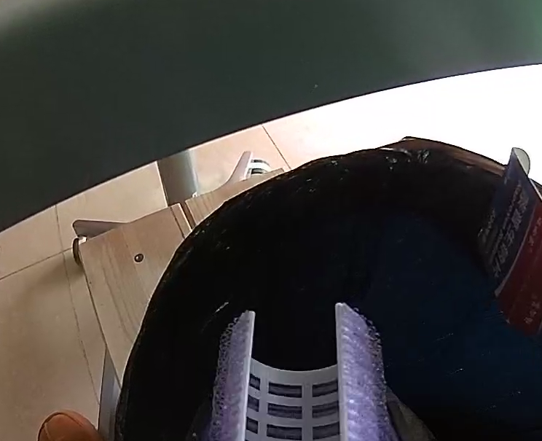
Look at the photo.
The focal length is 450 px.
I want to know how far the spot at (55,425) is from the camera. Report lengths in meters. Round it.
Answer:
Around 0.60 m.
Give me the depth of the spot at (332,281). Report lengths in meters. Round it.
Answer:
Around 0.20 m.
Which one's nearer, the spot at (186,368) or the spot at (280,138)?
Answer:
The spot at (186,368).
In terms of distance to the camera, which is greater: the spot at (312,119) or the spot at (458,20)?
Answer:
The spot at (312,119).
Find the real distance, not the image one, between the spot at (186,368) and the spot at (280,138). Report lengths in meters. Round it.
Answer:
Around 1.09 m.
